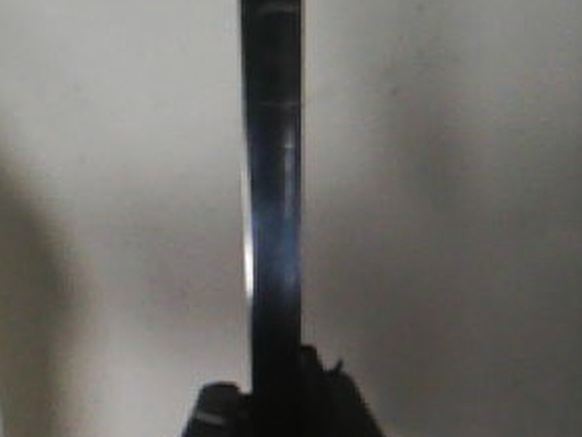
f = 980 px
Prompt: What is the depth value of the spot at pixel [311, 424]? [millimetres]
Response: 101 millimetres, roughly.

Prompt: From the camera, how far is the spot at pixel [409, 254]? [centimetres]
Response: 15.0 centimetres.

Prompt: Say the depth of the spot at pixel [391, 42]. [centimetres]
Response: About 14.6 centimetres from the camera.

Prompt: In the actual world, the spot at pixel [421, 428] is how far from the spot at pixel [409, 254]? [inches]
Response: About 1.1 inches apart.

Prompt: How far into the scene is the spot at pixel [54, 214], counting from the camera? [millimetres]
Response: Estimated at 159 millimetres.

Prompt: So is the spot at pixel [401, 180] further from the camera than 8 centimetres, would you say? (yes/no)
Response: yes

